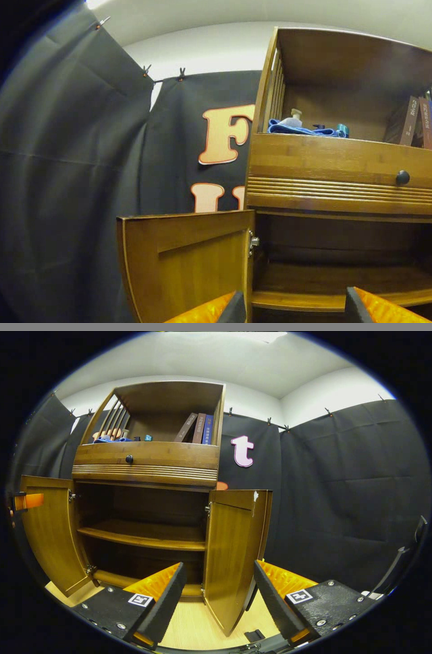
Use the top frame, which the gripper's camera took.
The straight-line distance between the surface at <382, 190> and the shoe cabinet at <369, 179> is 4 centimeters.
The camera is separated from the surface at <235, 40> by 130 centimeters.
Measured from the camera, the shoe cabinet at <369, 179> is 30 centimeters away.
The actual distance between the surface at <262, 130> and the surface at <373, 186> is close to 28 centimeters.
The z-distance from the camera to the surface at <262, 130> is 48 centimeters.
